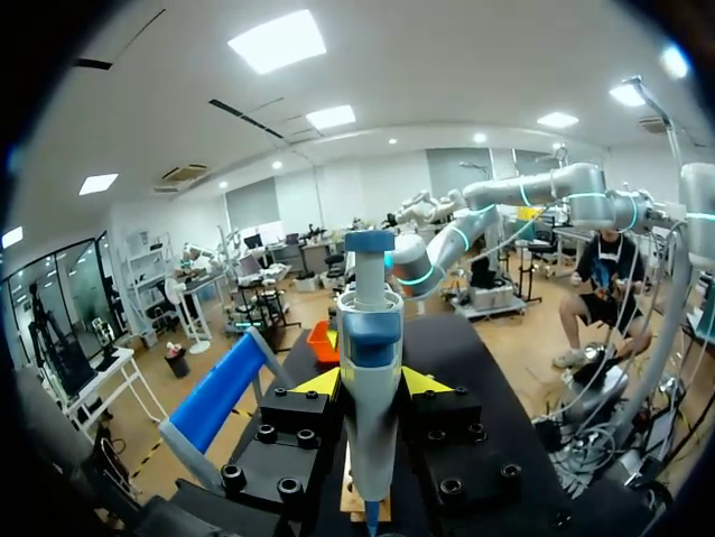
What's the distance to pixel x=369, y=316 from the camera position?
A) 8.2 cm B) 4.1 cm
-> A
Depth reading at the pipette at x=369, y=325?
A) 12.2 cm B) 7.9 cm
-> B
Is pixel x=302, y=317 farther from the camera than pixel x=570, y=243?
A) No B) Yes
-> A
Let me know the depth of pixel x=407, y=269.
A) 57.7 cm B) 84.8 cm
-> A
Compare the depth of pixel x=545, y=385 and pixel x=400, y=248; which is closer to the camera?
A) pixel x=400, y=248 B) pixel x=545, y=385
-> A
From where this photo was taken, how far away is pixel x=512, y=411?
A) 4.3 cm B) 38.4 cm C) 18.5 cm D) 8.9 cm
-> B
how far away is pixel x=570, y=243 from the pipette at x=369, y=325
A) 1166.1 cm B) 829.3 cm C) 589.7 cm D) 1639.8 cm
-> C
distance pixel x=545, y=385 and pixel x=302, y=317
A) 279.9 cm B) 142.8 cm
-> A
